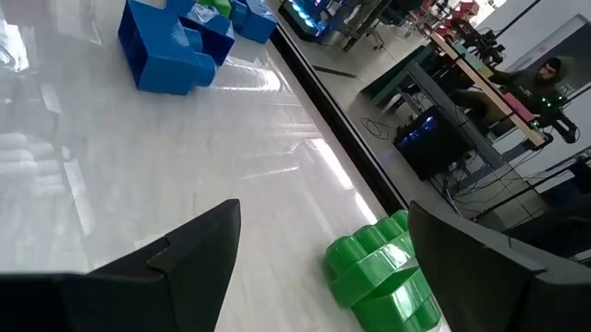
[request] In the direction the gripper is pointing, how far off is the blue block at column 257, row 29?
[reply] Still 0.306 m.
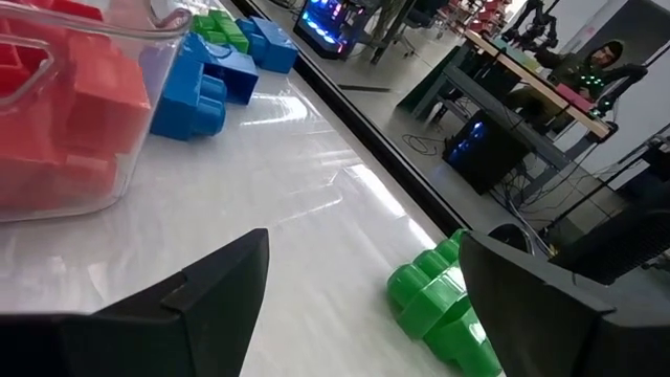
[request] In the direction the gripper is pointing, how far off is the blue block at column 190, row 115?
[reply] Still 0.140 m.
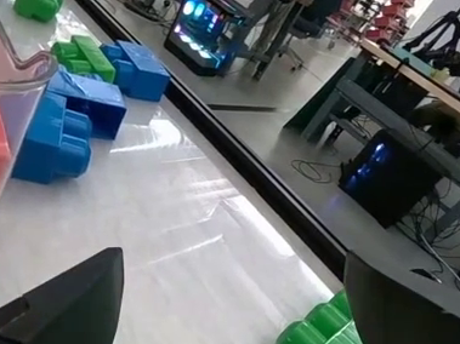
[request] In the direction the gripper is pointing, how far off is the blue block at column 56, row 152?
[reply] Still 0.142 m.
